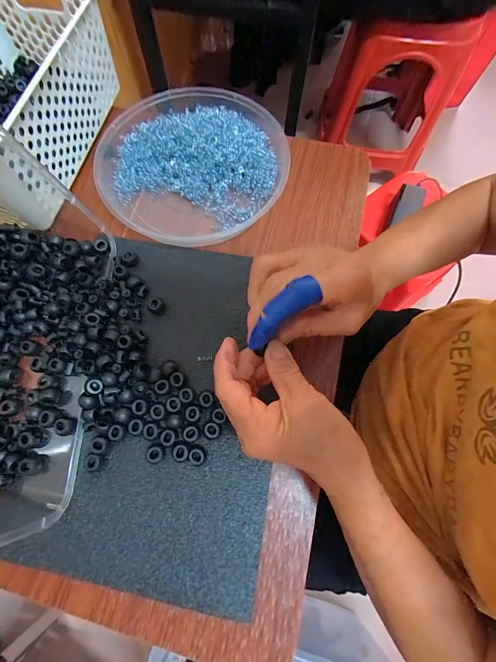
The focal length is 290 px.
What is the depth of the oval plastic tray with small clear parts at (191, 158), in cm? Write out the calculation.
Edge pixels: (93, 164), (290, 164)
True size: about 25.2 cm
Apparent size = 290 - 93 = 197 px
Depth = focal length * true size / apparent size = 290 * 25.2 / 197 = 37.1 cm
